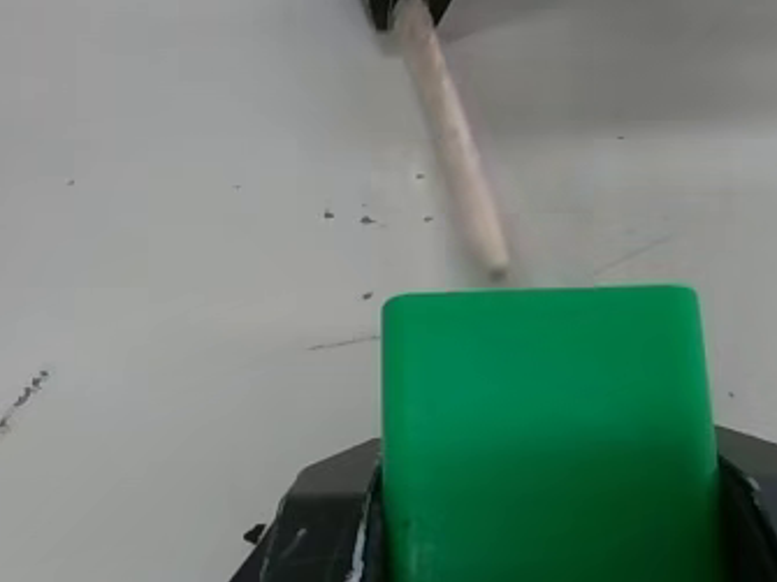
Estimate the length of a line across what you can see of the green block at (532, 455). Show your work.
Actual size ~ 2.9 cm
Edge pixels: (384, 462), (718, 447)
Size in pixels = sqrt((718 - 384)**2 + (462 - 447)**2) = 334 px
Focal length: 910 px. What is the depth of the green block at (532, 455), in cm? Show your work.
Depth = focal length * actual size / size in pixels = 910 * 2.9 / 334 = 7.9 cm
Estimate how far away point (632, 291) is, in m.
0.084
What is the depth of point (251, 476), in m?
0.101
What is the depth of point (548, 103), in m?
0.119
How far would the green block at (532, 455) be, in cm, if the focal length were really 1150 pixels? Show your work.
Depth = focal length * actual size / size in pixels = 1150 * 2.9 / 334 = 10.0 cm
